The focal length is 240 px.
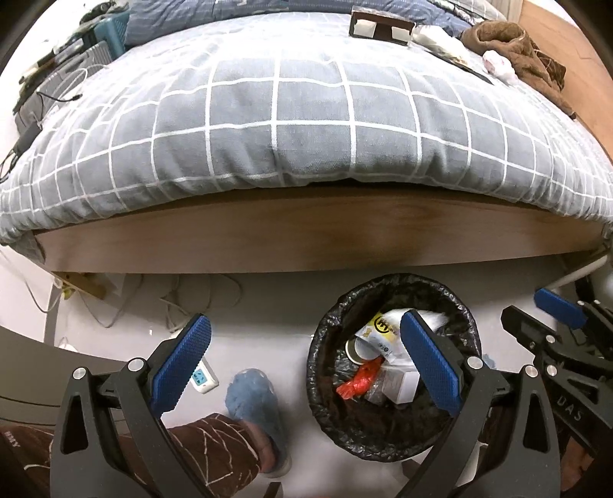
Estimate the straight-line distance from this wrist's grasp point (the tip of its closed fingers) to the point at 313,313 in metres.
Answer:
0.452

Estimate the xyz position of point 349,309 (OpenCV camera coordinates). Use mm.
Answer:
(68, 86, 341)

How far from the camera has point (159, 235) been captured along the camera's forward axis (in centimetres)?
24.2

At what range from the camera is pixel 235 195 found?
0.652ft

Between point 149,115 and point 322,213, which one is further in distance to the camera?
point 322,213

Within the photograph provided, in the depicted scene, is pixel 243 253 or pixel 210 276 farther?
pixel 210 276

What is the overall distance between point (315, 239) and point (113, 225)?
0.249 meters

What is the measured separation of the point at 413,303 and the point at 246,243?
290 millimetres

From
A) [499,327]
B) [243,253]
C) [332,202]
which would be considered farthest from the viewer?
[499,327]

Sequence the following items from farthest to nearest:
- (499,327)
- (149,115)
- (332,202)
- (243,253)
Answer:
(499,327), (243,253), (332,202), (149,115)

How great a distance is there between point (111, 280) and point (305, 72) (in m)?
0.848

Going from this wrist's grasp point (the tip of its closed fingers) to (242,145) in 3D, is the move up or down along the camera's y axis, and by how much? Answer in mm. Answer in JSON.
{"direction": "up", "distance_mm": 104}

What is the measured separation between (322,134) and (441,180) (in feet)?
0.329

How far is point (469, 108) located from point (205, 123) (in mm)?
203

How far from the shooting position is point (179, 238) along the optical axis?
0.248 m

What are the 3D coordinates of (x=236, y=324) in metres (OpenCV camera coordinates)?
(-0.171, 0.182, 0.557)

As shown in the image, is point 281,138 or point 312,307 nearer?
point 281,138

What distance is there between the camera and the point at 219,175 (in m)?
0.152

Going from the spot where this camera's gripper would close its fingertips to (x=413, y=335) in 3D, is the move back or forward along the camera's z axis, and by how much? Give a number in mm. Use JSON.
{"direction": "back", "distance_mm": 33}

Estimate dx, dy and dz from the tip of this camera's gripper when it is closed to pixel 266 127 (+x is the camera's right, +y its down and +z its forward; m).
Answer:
(-0.024, -0.113, 0.002)

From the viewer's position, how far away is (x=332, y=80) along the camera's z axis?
0.430 feet

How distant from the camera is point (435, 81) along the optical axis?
0.134 meters

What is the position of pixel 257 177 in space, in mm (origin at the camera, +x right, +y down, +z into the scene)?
(-32, -51, 154)

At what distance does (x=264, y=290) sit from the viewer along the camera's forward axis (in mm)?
596

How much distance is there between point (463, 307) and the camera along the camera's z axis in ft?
1.005

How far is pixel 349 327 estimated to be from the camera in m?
0.404

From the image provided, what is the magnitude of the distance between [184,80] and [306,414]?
0.616 metres
